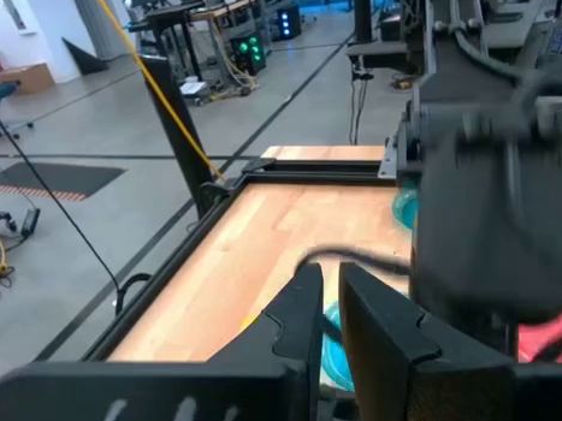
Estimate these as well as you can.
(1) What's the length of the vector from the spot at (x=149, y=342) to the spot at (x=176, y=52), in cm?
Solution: 484.5 cm
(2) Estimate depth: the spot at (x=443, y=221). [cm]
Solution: 13.5 cm
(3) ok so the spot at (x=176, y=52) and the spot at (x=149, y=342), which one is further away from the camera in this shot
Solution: the spot at (x=176, y=52)
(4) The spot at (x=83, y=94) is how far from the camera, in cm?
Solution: 561.3 cm
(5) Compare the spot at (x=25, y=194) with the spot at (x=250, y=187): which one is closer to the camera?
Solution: the spot at (x=250, y=187)
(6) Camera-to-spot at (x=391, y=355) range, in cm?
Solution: 6.4 cm
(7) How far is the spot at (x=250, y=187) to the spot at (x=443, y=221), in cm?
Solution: 71.9 cm
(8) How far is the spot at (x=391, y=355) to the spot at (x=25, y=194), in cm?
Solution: 381.0 cm
